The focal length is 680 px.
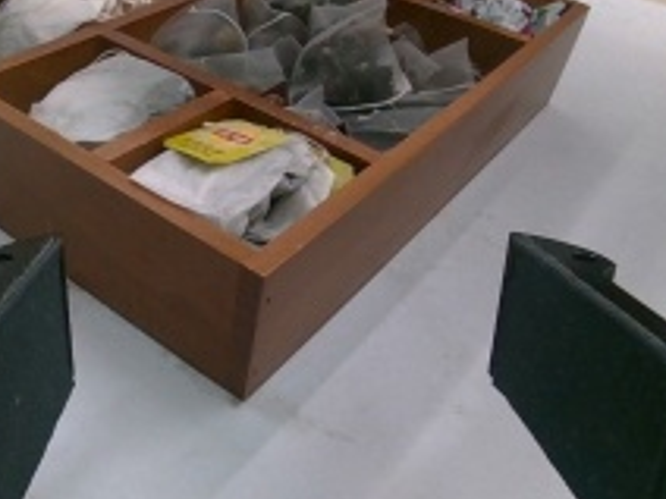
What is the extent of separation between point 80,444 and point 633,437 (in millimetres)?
142

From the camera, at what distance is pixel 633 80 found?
42.1cm

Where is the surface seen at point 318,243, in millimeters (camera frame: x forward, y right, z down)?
(183, -4, -2)

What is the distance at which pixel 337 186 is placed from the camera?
206 mm

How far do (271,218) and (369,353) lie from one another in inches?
2.19

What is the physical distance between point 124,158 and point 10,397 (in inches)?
4.91

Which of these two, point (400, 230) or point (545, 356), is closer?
point (545, 356)

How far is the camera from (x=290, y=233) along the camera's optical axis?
17.7 centimetres

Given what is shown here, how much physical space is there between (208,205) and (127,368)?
58 millimetres

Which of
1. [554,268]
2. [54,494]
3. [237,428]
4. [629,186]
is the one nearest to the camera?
[554,268]

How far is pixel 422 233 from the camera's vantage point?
275 mm

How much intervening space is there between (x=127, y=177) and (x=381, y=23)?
0.143 metres

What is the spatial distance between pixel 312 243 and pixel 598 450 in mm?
102

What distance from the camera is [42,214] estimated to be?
20.7cm

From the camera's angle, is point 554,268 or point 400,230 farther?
point 400,230

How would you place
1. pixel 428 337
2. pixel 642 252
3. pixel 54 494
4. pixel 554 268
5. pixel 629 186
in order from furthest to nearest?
1. pixel 629 186
2. pixel 642 252
3. pixel 428 337
4. pixel 54 494
5. pixel 554 268

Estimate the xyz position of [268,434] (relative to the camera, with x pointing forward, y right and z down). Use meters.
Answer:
(0.191, -0.019, 0.052)

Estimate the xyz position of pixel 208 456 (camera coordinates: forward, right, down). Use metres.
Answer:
(0.182, -0.034, 0.057)

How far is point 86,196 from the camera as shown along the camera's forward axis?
18.8cm

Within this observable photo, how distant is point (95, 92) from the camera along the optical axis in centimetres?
21.1

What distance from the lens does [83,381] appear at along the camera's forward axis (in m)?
0.191

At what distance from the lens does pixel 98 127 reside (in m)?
0.200

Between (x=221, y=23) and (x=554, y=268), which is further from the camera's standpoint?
(x=221, y=23)
